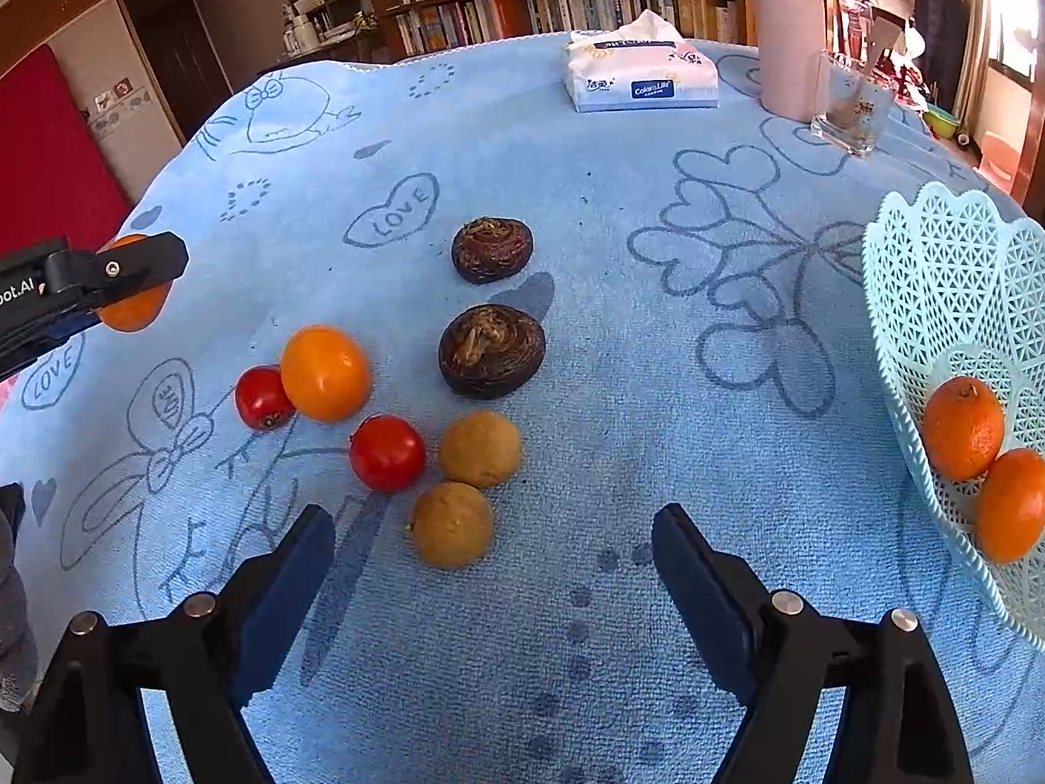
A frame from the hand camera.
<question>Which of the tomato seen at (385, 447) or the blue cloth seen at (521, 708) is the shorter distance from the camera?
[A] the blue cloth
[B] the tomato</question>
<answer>A</answer>
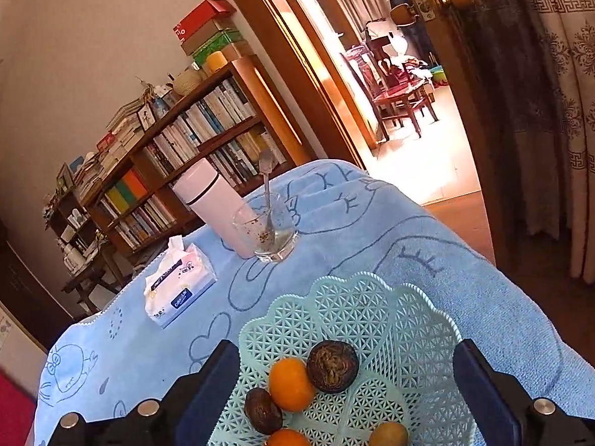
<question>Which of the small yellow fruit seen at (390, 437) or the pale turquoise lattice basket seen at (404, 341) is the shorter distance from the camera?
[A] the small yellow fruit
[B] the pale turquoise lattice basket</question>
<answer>A</answer>
